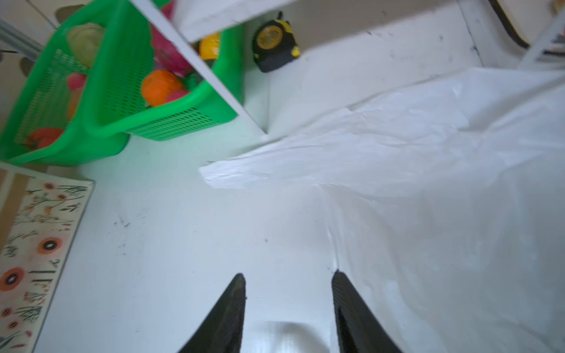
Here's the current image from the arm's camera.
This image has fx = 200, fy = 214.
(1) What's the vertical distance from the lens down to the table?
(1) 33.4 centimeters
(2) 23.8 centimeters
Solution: (2)
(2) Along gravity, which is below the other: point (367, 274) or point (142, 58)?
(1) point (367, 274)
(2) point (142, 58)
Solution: (1)
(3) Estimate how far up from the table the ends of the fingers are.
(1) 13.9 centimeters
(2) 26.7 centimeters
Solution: (1)
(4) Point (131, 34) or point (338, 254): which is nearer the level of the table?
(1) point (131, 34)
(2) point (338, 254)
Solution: (2)
